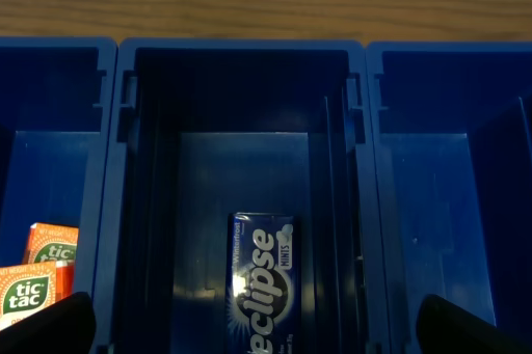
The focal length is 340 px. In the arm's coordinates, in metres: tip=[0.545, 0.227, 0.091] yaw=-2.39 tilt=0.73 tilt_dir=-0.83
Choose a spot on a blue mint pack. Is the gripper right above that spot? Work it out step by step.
Blue mint pack: pixel (263, 291)
Going straight down, the gripper lands at: (257, 285)
Gap right in the image: about 0.003 m
Gap up in the image: about -0.003 m
Image right, in the arm's axes = (cos(yaw), sin(yaw)) = (cos(-2.39), sin(-2.39)) = (-0.731, -0.683)
Image up, in the arm's axes = (-sin(yaw), cos(yaw)) = (0.683, -0.731)
Move = gap right * image right + gap up * image up = 0.003 * (-0.731, -0.683) + (-0.003) * (0.683, -0.731) = (-0.004, 0.000) m
Target = tip + move = (0.545, 0.227) + (-0.004, 0.000) = (0.541, 0.227) m
Distance to move = sqrt((-0.004)^2 + 0.000^2) = 0.004 m
Lined up (within 0.02 m)? 0.004 < 0.02, so yes
